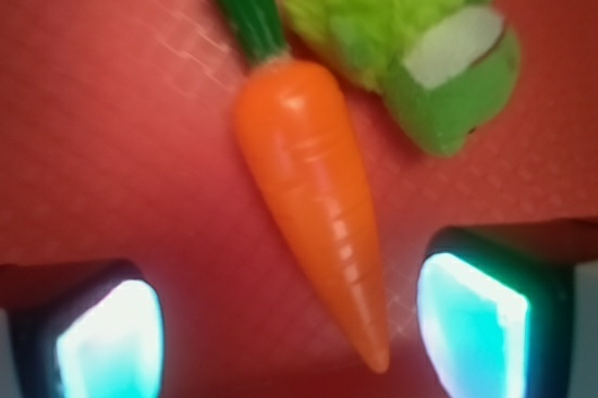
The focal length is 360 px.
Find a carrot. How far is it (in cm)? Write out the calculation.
Pixel: (294, 131)
Edges: (249, 169), (356, 136)
Size in the image = sqrt((356 - 249)^2 + (169 - 136)^2) = 112 px
Real size ≈ 2.9 cm
Depth = focal length * real size / size in the image = 360 * 2.9 / 112 = 9.3 cm
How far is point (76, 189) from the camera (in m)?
0.10
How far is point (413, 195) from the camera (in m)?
0.11
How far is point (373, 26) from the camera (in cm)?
7.9
